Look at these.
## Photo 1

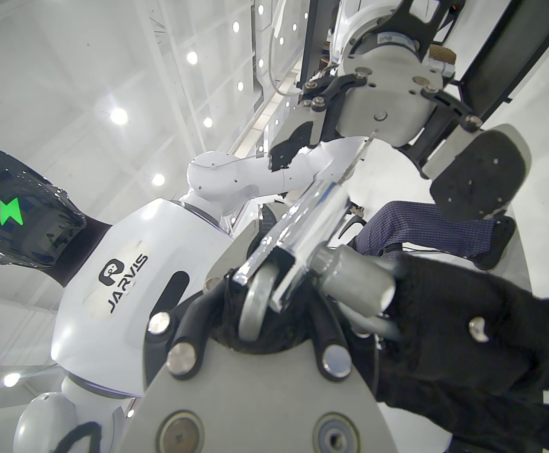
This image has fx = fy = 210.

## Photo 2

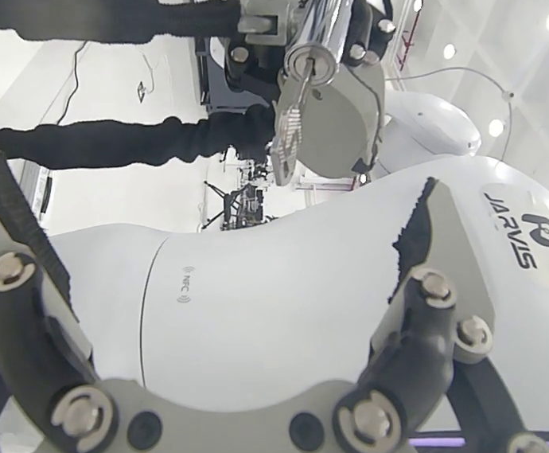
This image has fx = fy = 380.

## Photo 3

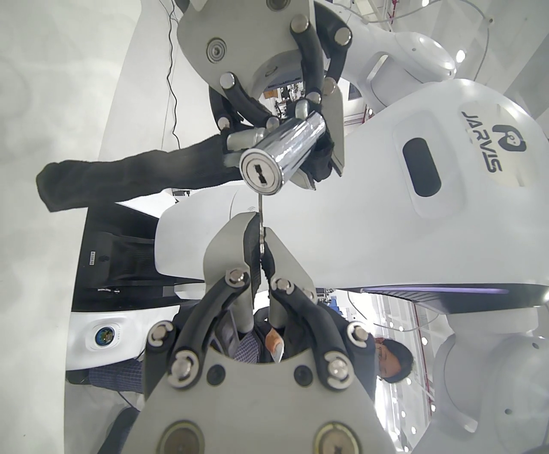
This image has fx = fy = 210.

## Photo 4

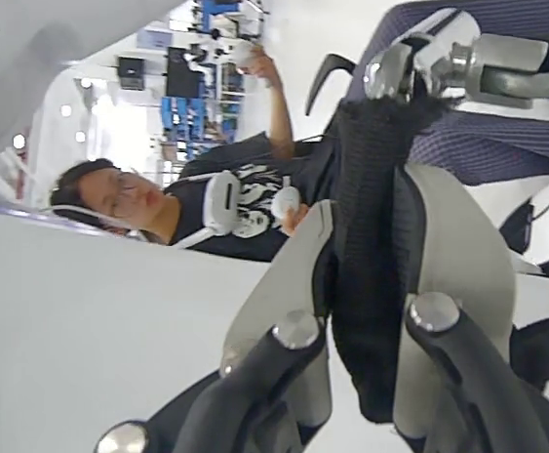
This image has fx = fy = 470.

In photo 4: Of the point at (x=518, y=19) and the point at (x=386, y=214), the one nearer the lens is the point at (x=386, y=214).
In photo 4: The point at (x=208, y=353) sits 0.3 meters from the camera.
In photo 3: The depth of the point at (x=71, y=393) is 0.7 meters.
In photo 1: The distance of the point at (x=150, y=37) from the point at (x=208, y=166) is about 4.5 meters.
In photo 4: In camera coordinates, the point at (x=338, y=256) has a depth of 0.1 meters.
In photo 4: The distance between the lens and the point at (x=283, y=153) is 1.4 meters.
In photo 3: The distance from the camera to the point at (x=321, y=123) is 0.1 meters.
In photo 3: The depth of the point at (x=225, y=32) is 0.1 meters.
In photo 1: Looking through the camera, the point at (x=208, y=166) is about 0.4 meters away.
